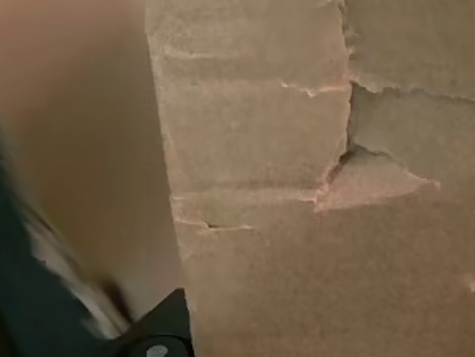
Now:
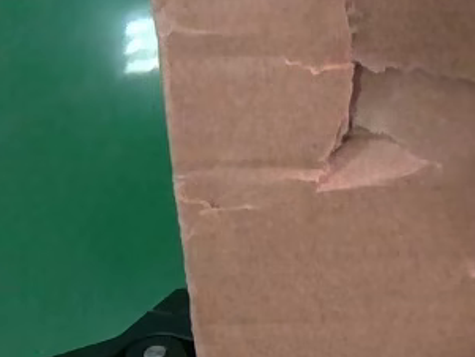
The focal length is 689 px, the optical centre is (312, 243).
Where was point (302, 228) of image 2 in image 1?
moved
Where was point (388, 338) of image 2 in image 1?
moved
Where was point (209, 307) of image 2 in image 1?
moved
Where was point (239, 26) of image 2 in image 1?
moved
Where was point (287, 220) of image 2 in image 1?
moved
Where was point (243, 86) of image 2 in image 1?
moved
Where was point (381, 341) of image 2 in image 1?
moved
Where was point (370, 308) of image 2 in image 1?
moved
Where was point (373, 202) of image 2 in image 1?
moved
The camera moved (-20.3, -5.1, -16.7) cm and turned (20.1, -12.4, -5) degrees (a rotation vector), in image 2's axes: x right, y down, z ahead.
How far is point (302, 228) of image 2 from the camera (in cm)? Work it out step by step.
In image 1: it moved, so can't triangulate
Estimated depth ≈ 10.9 cm
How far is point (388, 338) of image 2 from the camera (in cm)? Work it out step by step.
In image 1: it moved, so can't triangulate
Estimated depth ≈ 11.9 cm
